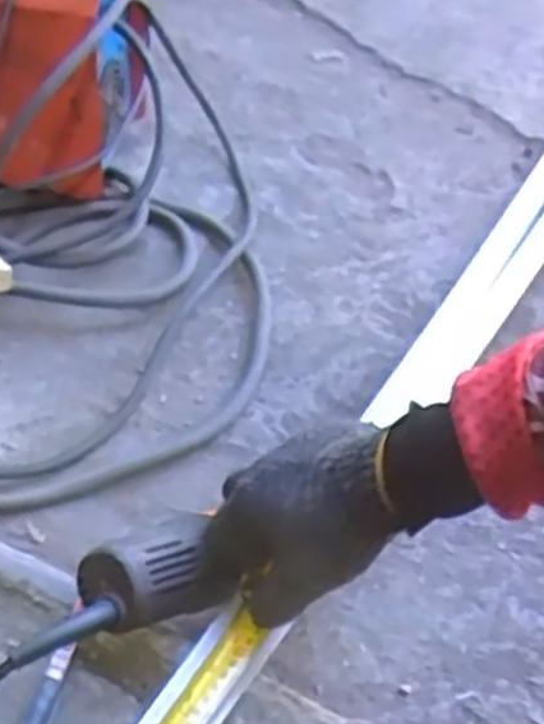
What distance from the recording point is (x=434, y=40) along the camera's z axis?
47.87 inches

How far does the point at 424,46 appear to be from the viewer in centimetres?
120.6

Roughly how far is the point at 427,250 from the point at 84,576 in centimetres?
55.1

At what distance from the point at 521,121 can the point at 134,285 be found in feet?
1.59

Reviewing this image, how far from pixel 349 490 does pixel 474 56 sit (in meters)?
0.83

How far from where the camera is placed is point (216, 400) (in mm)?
849

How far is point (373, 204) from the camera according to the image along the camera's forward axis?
1.04 m

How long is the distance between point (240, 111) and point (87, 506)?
520mm

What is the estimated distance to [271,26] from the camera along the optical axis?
1233mm

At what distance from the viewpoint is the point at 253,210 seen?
1.00 meters

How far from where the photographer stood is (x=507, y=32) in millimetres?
1247

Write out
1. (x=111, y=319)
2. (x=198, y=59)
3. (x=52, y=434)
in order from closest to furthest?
(x=52, y=434), (x=111, y=319), (x=198, y=59)

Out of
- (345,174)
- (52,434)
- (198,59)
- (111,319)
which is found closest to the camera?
(52,434)

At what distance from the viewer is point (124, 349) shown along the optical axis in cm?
87.4

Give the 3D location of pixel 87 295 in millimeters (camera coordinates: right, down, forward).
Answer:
(-166, -58, 897)

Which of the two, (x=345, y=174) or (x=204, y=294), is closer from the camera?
(x=204, y=294)

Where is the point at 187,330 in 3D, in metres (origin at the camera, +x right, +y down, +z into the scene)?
(-0.076, -0.027, 0.898)

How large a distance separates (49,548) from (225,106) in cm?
56.6

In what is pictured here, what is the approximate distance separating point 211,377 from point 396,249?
24.2 cm

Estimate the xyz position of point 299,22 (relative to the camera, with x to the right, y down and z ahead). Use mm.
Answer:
(28, -392, 1245)

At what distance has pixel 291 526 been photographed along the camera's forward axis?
0.52 m

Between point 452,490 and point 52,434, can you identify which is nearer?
point 452,490

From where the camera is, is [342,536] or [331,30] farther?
[331,30]
